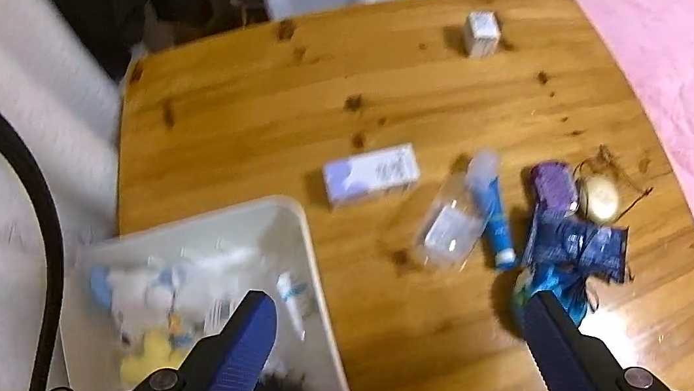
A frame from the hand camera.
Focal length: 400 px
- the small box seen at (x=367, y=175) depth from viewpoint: 37.3 centimeters
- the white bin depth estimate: 30.9 centimeters
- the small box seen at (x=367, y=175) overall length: 8.8 centimeters
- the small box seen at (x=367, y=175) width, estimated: 4.3 centimeters
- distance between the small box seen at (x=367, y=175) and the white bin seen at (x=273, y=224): 10.5 centimeters
